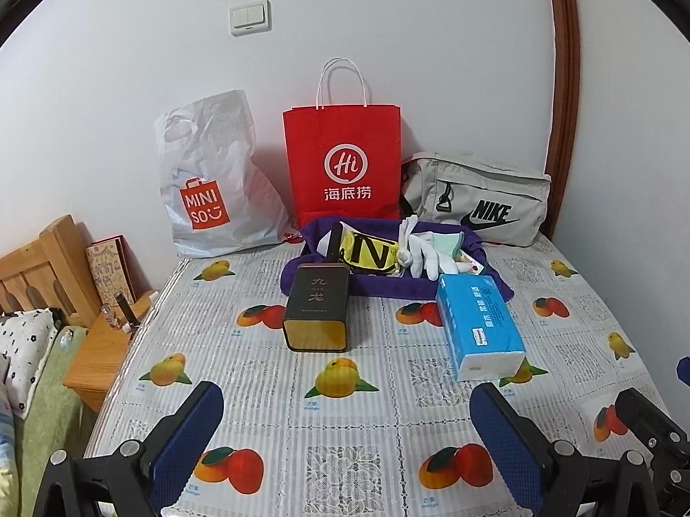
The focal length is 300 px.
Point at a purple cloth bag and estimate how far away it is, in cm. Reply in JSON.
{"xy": [380, 286], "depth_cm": 46.7}
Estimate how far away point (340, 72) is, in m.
0.516
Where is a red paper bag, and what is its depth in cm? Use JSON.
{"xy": [344, 158], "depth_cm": 54.1}
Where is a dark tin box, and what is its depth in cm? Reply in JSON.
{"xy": [317, 310], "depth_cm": 36.8}
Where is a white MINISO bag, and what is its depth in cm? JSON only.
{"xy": [206, 182], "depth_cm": 45.5}
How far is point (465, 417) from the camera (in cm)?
30.9
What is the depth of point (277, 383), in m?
0.359
